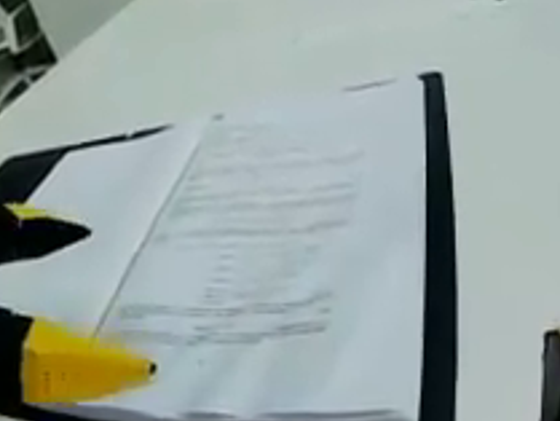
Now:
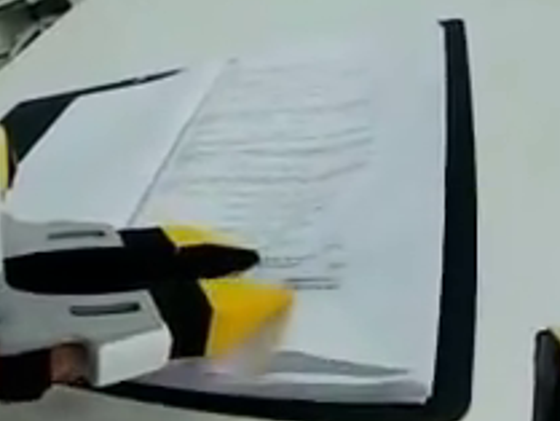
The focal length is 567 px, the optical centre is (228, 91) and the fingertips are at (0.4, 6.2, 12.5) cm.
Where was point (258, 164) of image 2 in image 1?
[246, 218]
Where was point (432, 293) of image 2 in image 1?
[416, 333]
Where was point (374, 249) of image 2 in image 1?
[360, 294]
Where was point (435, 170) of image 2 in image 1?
[415, 217]
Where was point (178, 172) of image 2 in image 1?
[169, 227]
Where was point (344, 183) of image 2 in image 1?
[330, 234]
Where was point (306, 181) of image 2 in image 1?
[293, 232]
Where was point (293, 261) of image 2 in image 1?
[282, 308]
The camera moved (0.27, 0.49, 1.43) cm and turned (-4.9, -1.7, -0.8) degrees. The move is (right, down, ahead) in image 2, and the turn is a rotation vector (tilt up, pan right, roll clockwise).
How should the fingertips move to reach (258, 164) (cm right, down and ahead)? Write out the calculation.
Same point in image 1: (246, 218)
Lens distortion: small
With the camera's turn undone = (246, 218) rotated by (4.9, 1.7, 0.8) degrees = (261, 168)
Disparity in y = 168 - 164 = 4 px, too small to triangulate
Depth by eye ≈ 34.2 cm
Right of the camera = (x - centre x) × depth / focal length = (258 - 228) × 34.2 / 567 = 1.8 cm
Down from the camera = (y - centre y) × depth / focal length = (164 - 91) × 34.2 / 567 = 4.4 cm
Offset = (right, down, depth) - fingertips = (1.8, 4.4, 34.2) - (0.4, 6.2, 12.5) = (1.4, -1.8, 21.7) cm
Between the fingers? no
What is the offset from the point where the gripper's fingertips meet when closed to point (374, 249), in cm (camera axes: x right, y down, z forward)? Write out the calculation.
Same point in image 1: (360, 294)
Lens distortion: too large to triangulate
Depth by eye ≈ 24.7 cm
Right of the camera ≈ 6.7 cm
Down from the camera ≈ 7.2 cm
Offset = (right, down, depth) - fingertips = (6.7, 7.2, 24.7) - (0.4, 6.2, 12.5) = (6.3, 1.0, 12.2) cm
Between the fingers? no
